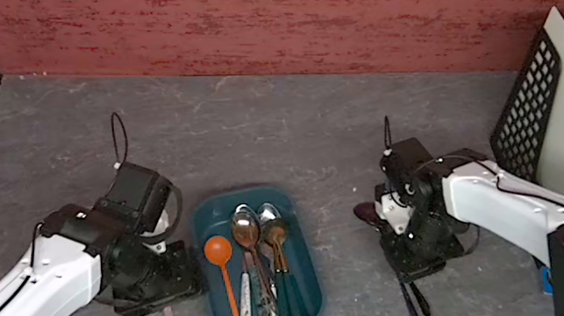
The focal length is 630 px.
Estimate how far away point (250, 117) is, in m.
1.172
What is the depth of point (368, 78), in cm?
124.2
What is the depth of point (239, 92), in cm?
121.7
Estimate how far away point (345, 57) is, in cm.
123.1
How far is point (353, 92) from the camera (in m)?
1.220
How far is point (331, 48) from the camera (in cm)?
121.1
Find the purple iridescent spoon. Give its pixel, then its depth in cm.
(372, 211), 96.8 cm
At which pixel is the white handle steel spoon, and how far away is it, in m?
(246, 228), 0.990 m
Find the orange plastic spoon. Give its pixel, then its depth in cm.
(219, 251), 98.2 cm
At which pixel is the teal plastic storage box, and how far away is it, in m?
(213, 211), 0.965 m
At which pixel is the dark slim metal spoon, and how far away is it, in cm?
(407, 296), 95.2 cm
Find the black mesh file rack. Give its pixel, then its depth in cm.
(514, 137), 104.3 cm
